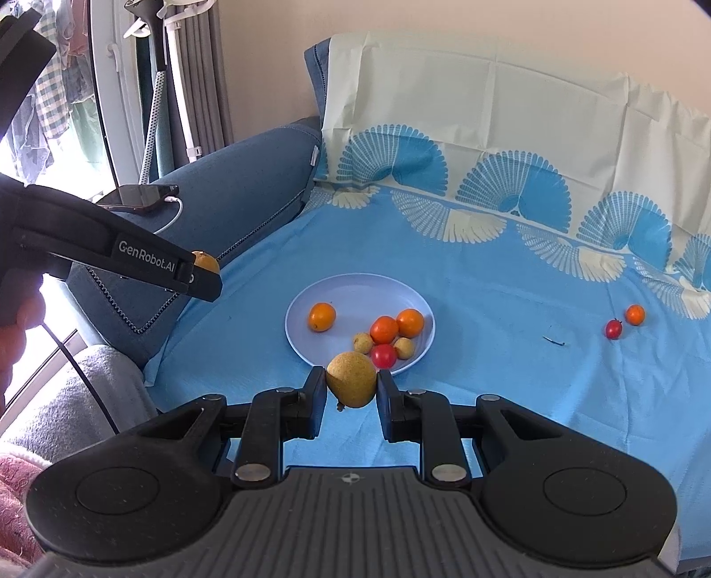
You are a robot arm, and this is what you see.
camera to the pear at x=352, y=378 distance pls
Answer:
I'd estimate 12.6 centimeters.
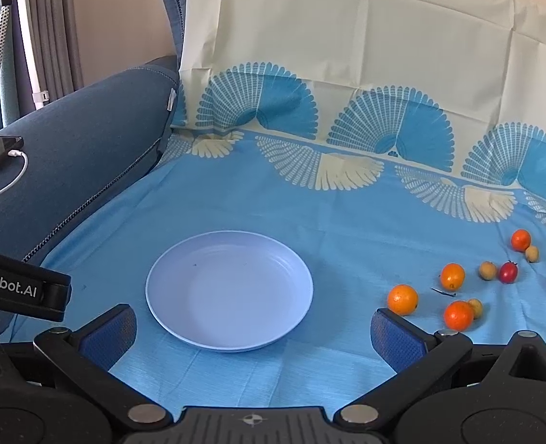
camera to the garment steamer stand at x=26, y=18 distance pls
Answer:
I'd estimate 63.4 centimeters.
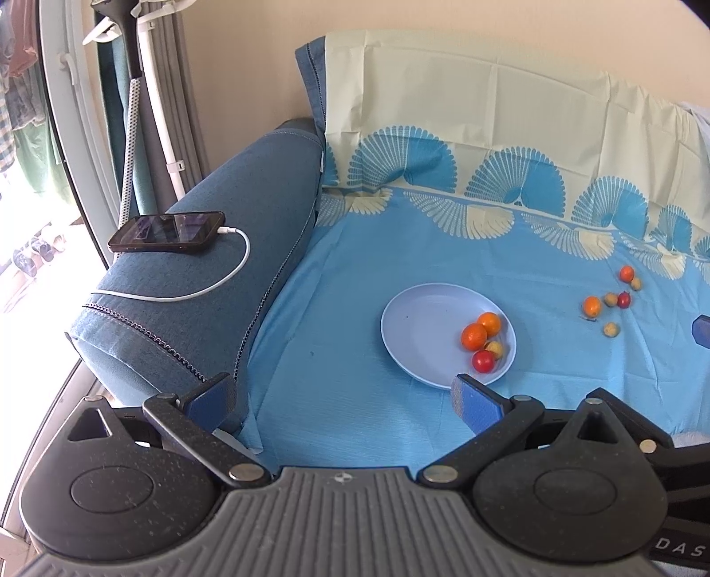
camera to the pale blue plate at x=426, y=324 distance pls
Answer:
I'd estimate 47.8 centimeters.
